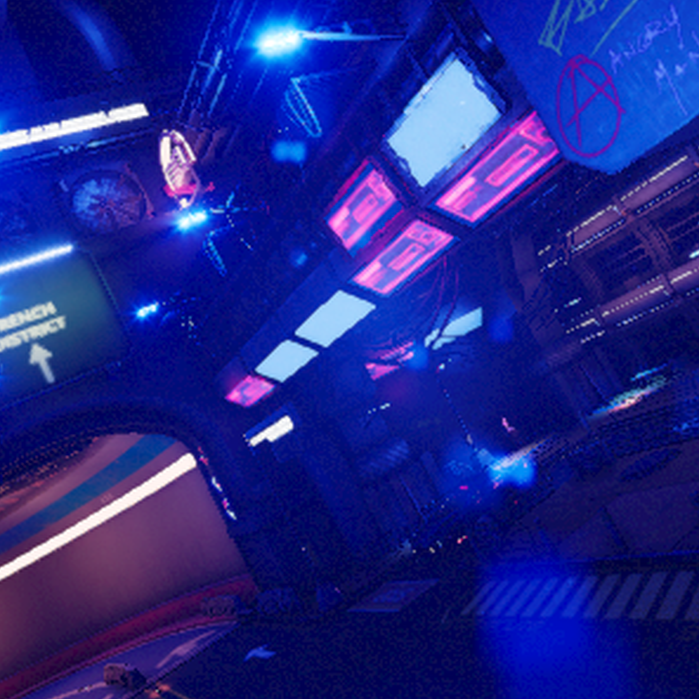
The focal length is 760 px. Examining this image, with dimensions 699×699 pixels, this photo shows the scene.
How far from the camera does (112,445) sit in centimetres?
4257

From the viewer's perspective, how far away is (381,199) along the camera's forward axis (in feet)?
59.8

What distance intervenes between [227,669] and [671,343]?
86.5 ft

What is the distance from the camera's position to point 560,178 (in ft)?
55.4

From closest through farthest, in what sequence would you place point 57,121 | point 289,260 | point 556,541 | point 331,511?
point 556,541 < point 289,260 < point 331,511 < point 57,121

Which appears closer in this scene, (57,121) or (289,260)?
(289,260)

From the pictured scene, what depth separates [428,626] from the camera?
70.4 ft

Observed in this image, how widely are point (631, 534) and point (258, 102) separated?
29927 mm

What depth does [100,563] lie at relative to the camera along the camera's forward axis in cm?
5317

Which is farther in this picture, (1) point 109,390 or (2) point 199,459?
(2) point 199,459

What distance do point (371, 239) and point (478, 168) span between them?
4.14m

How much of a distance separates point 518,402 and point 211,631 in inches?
794

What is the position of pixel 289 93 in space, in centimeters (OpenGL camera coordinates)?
(-127, 555, -1590)

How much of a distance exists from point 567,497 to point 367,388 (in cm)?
1250

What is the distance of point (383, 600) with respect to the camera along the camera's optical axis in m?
26.8

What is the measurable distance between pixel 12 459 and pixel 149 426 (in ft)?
21.5

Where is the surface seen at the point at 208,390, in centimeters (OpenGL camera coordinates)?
(-637, -174, -3538)

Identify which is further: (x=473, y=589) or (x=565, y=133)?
(x=473, y=589)

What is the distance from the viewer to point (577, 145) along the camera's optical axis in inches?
508

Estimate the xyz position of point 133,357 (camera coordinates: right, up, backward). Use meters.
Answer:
(-9.58, -0.21, -34.50)

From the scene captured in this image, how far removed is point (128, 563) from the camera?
169 ft

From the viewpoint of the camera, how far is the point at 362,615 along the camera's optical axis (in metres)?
26.5

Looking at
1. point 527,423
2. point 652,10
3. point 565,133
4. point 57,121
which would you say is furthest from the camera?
point 527,423
